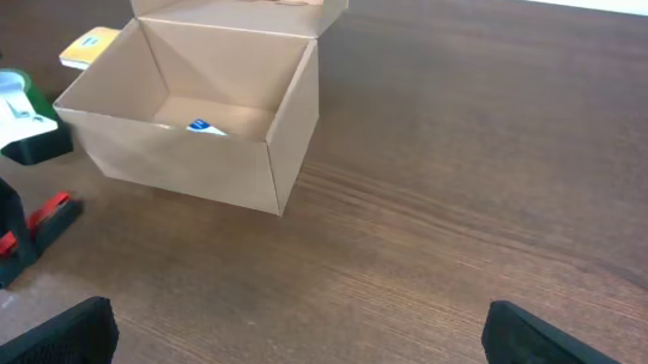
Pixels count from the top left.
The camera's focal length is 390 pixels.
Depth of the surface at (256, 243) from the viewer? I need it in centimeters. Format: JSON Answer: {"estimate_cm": 34.2}
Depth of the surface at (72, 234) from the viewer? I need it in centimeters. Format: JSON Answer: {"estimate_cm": 34.8}
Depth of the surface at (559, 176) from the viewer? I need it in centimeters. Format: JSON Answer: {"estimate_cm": 38.2}
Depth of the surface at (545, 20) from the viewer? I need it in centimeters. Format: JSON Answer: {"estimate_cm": 53.7}
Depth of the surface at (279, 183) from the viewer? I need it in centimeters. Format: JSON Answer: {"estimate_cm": 32.9}
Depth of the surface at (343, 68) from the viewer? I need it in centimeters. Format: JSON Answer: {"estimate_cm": 48.5}
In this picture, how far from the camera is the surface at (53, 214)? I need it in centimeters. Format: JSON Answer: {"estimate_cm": 34.0}
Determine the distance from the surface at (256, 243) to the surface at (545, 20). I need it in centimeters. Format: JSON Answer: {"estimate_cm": 49.2}
